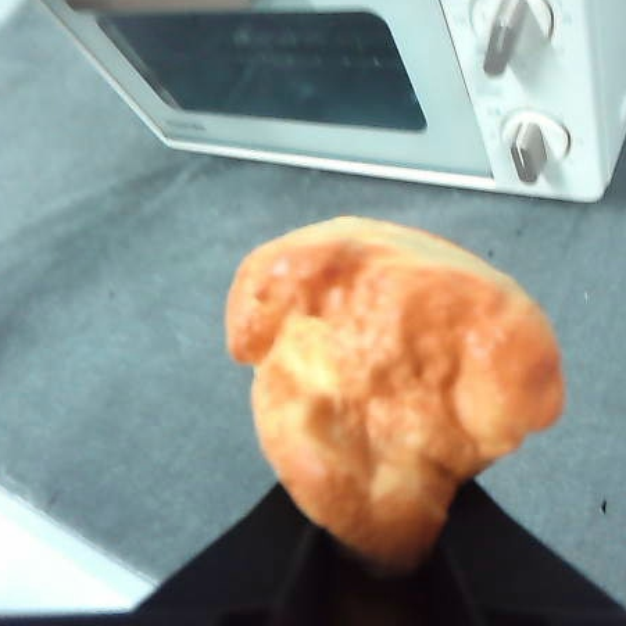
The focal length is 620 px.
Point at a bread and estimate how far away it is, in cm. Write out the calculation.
Location: (390, 376)
Endpoints: (255, 248), (483, 469)
Size in the image = √((483 - 255)² + (469 - 248)²) = 318 px
Physical size ≈ 4.5 cm
Depth = focal length × physical size / size in the image = 620 × 4.5 / 318 = 8.8 cm
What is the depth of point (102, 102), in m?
0.65
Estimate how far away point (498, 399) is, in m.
0.08
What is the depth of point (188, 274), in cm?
48.7
